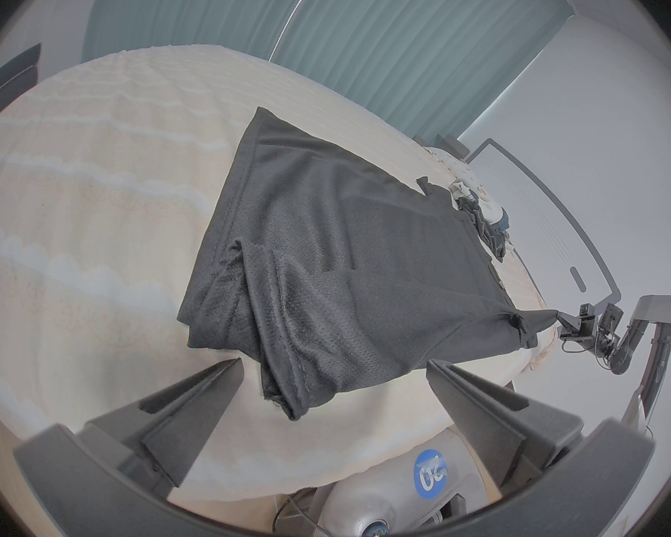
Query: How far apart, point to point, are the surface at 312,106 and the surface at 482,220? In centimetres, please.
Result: 62 centimetres.
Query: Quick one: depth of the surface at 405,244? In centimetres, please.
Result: 23 centimetres.
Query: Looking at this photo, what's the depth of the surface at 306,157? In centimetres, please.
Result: 21 centimetres.
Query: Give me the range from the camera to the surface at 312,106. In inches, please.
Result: 16 inches.
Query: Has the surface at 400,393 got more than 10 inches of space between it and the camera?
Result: No.
